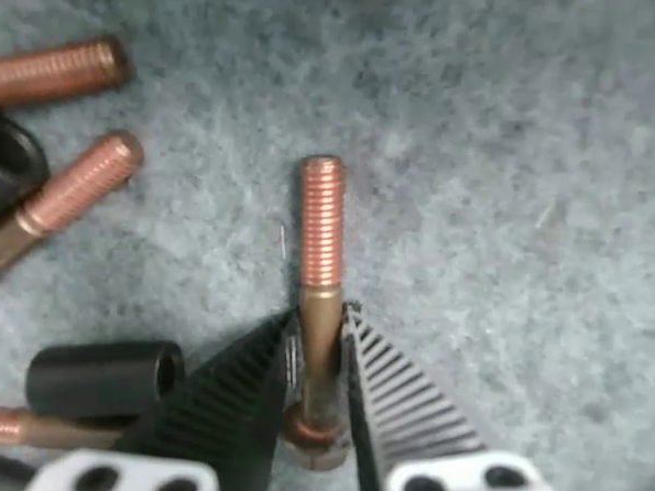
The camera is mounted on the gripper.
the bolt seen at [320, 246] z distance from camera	0.11 m.
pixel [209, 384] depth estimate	0.10 m.
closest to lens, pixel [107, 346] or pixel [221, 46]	Pixel [221, 46].
